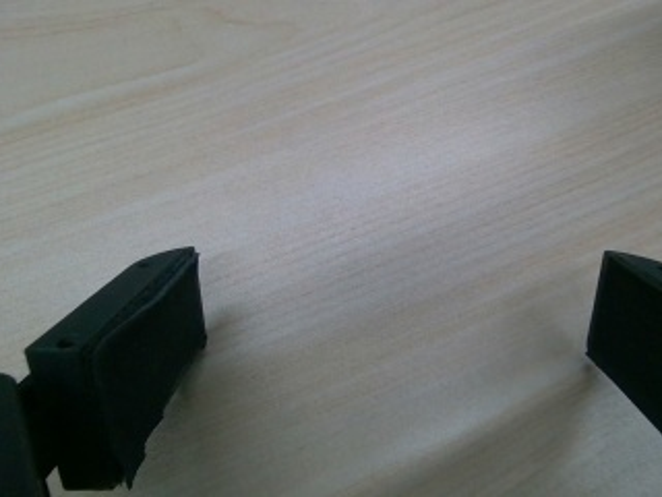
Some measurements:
<question>Is the spot at pixel column 493, row 288 nearer the camera than the spot at pixel column 160, row 139, or is it the reverse?</question>
<answer>the spot at pixel column 493, row 288</answer>
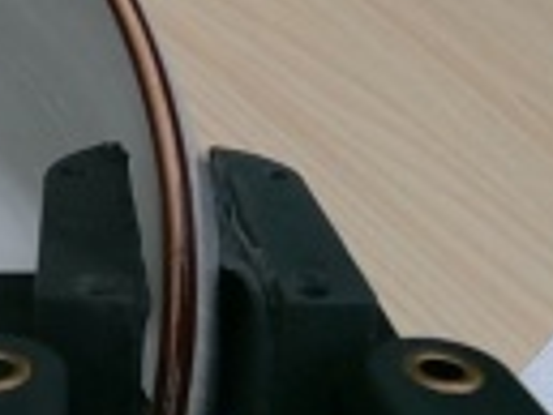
<question>Is the spot at pixel column 285, row 198 nearer the camera than the spot at pixel column 79, row 134, or is it the reverse?</question>
<answer>the spot at pixel column 285, row 198</answer>
